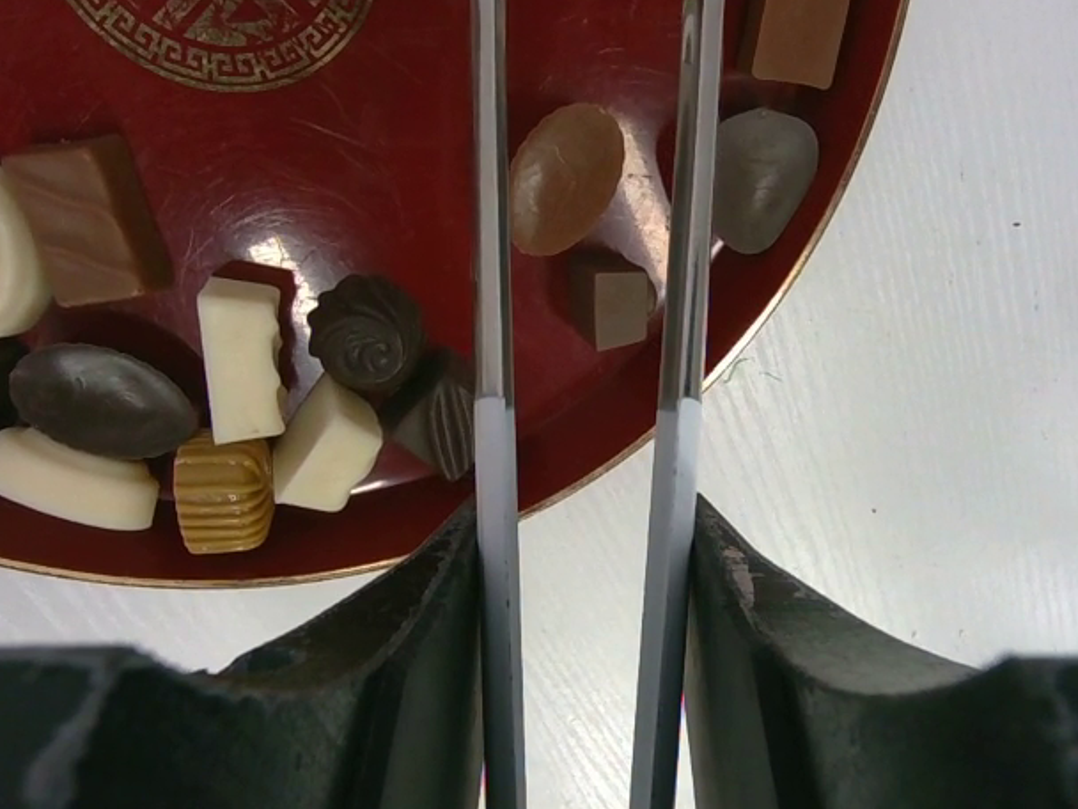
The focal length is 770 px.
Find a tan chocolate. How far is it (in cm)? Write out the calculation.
Pixel: (222, 472)
Edges: (220, 447), (227, 553)
Apparent span = sqrt((227 - 220)**2 + (553 - 447)**2) = 106 px
Actual span ~ 2.7 cm
Depth = focal length * actual span / apparent span = 770 * 2.7 / 106 = 19.6 cm
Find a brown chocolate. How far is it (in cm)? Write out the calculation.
Pixel: (75, 181)
Edges: (60, 144), (117, 299)
Apparent span = sqrt((117 - 60)**2 + (299 - 144)**2) = 165 px
Actual span ~ 3.3 cm
Depth = focal length * actual span / apparent span = 770 * 3.3 / 165 = 15.4 cm
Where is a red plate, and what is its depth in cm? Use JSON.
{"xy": [279, 84], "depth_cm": 17.2}
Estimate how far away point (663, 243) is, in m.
0.208
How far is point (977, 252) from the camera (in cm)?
23.2
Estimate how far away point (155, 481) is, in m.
0.191
